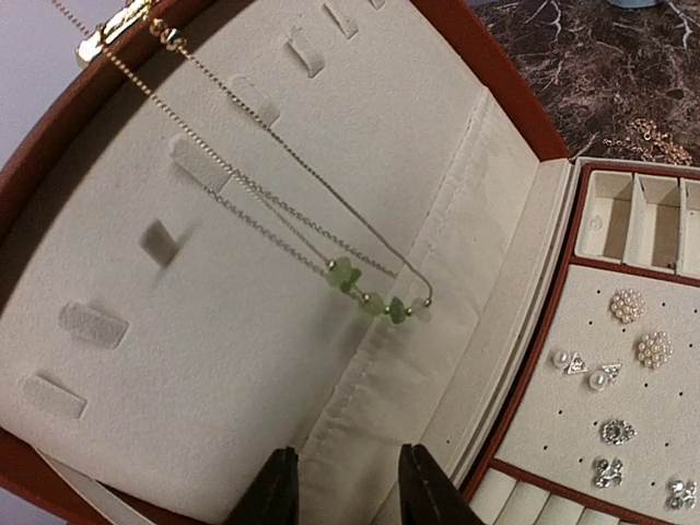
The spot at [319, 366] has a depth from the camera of 4.7 in.
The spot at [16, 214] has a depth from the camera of 2.7 in.
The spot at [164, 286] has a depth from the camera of 3.7 in.
